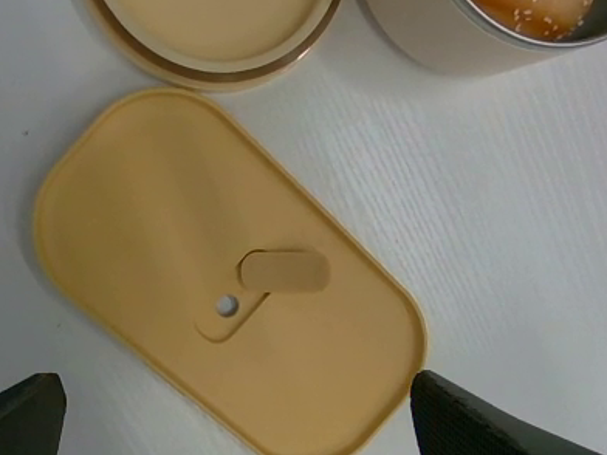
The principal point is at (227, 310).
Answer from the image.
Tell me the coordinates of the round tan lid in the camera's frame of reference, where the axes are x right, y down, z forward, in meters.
(-0.007, -0.121, 0.245)
